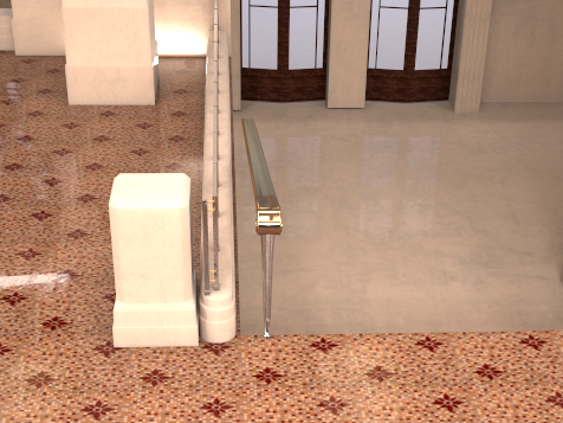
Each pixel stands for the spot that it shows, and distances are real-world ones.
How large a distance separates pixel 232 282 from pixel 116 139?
277cm

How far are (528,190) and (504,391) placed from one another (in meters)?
10.0

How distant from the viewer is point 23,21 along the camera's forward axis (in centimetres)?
979

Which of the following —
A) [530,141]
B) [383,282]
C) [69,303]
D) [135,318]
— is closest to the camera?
[135,318]

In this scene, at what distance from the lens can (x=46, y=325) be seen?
5631 mm

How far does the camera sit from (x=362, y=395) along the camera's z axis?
5.08m

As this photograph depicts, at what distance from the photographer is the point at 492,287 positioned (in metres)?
12.2

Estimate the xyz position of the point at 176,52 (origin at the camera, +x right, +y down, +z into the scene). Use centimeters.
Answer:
(-97, -145, 998)

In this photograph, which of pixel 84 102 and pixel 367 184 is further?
pixel 367 184

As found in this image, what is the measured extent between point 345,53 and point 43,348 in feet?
40.7

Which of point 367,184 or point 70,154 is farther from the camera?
point 367,184

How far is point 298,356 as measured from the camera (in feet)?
17.7

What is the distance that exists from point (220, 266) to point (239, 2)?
11.4 metres

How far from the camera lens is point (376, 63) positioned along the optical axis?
17.7m

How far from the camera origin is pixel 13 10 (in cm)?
975

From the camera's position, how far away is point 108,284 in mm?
6044

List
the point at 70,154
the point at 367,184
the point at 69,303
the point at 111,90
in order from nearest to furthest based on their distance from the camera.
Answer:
the point at 69,303, the point at 70,154, the point at 111,90, the point at 367,184

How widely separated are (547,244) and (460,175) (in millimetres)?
2294

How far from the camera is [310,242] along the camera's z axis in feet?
43.3

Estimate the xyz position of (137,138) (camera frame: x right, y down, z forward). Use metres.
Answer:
(-1.09, -0.55, 8.12)

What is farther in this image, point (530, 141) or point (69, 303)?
point (530, 141)

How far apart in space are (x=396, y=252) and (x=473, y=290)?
124cm

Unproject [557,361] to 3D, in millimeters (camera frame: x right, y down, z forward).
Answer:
(1447, 782, 5371)
